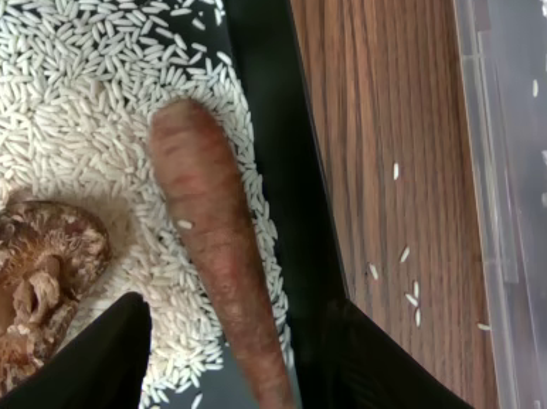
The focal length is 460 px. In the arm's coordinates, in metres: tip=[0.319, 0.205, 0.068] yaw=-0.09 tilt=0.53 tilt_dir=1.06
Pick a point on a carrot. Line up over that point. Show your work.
Carrot: at (197, 173)
Going straight down, the gripper lands at: (192, 259)
Offset right in the image ≈ 0.000 m
Offset up in the image ≈ 0.029 m
Image right, in the arm's axes = (cos(yaw), sin(yaw)) = (cos(-0.09), sin(-0.09)) = (0.996, -0.090)
Image up, in the arm's axes = (-sin(yaw), cos(yaw)) = (0.090, 0.996)
Move = offset right × image right + offset up × image up = 0.000 × (0.996, -0.090) + 0.029 × (0.090, 0.996) = (0.003, 0.029) m
Goal = tip + move = (0.319, 0.205) + (0.003, 0.029) = (0.322, 0.234) m
Distance to move = √(0.003² + 0.029²) = 0.029 m
Already lined up (within 0.02 m)? 0.029 ≥ 0.02, so no
